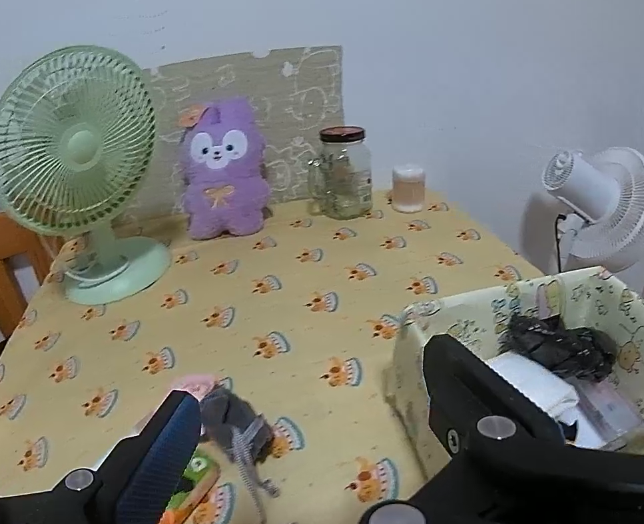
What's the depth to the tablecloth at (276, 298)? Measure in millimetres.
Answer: 478 millimeters
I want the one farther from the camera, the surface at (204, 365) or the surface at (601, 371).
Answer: the surface at (204, 365)
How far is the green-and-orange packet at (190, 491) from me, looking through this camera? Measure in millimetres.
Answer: 238 millimeters
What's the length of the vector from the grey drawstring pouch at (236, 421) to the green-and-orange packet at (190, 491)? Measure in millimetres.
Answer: 61 millimeters
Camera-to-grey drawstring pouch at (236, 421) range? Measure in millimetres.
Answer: 267 millimeters
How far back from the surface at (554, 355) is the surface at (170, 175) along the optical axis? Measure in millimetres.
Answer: 428 millimeters
